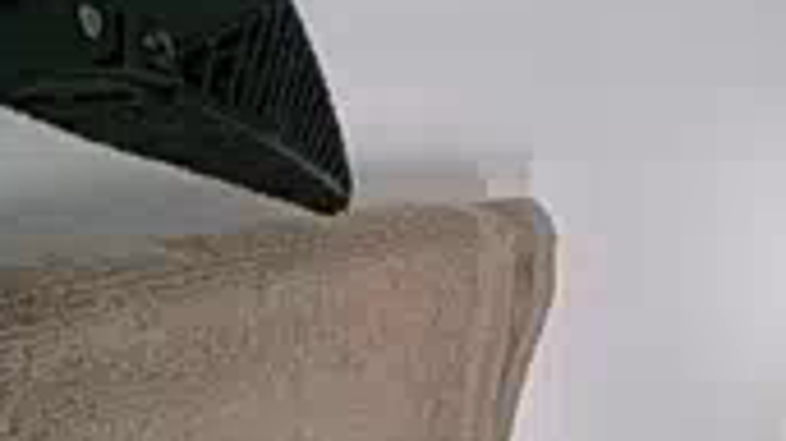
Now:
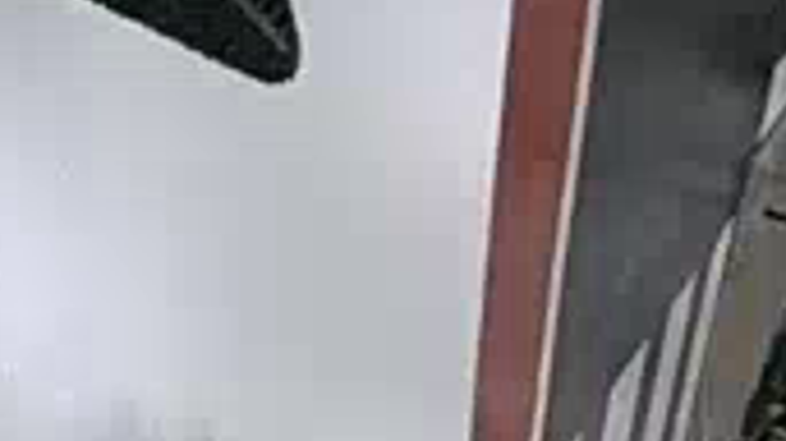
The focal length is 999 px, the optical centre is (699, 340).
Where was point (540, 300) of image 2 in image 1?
out of view
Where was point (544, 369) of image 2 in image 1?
out of view
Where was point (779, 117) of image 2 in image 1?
out of view
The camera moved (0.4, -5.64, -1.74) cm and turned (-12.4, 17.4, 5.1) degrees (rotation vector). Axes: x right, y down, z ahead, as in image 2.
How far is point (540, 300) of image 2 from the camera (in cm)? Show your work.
Same point in image 1: out of view, so can't triangulate
Depth by eye ≈ 353.2 cm
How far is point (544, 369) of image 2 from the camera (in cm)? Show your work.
Same point in image 1: out of view, so can't triangulate
Depth by eye ≈ 382.4 cm
